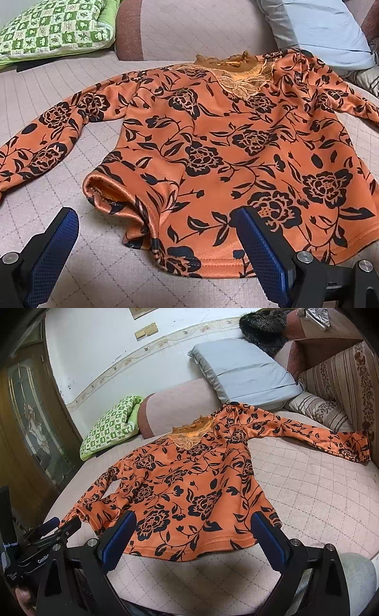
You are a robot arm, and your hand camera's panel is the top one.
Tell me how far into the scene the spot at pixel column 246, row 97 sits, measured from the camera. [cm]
Its depth is about 45.0 cm.
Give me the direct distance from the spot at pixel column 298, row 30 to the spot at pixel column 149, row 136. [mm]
They're about 598 mm apart.
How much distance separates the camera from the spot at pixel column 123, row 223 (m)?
The spot at pixel column 123, row 223 sits about 0.260 m away.
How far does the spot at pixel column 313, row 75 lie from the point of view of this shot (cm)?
That's 43.9 cm.
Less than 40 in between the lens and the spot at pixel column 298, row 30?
yes
